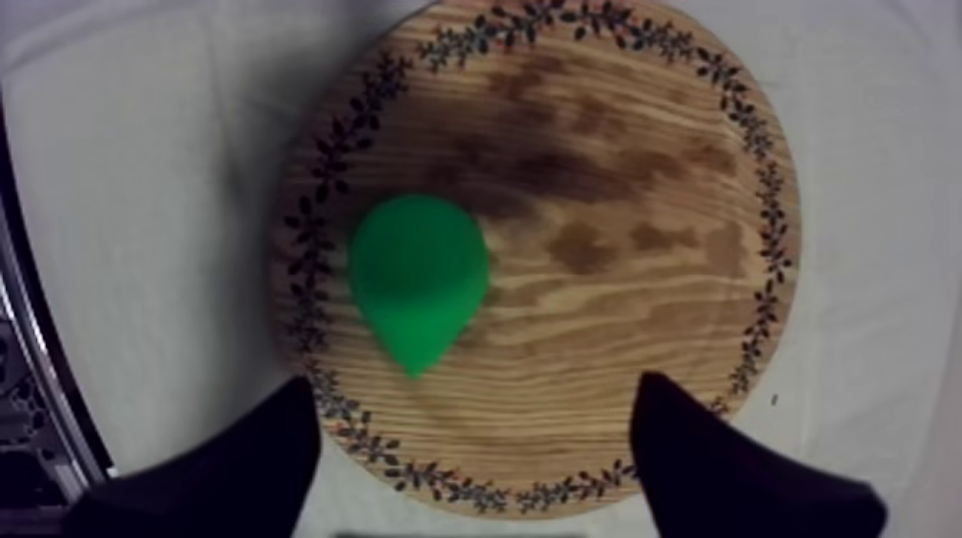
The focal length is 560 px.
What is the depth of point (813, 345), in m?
0.351
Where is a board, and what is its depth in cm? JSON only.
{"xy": [616, 243], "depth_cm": 29.2}
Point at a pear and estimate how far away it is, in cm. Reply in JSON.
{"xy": [420, 279], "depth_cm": 22.0}
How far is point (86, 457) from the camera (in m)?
0.251
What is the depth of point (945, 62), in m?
0.316
